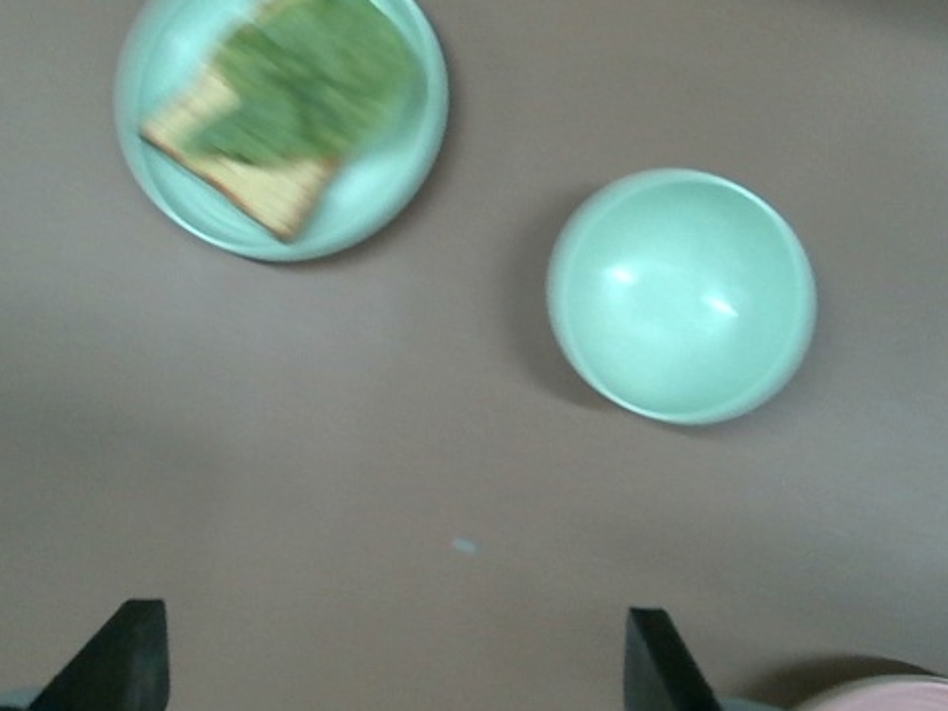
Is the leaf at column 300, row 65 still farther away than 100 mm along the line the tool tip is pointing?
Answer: yes
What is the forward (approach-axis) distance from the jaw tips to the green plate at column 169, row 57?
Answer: 347 mm
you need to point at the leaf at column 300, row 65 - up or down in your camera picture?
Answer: up
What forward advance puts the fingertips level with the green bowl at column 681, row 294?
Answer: 297 mm
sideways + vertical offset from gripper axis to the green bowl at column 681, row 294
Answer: right by 147 mm, up by 71 mm
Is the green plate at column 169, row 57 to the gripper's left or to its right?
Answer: left
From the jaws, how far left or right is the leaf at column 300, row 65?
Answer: left by 78 mm
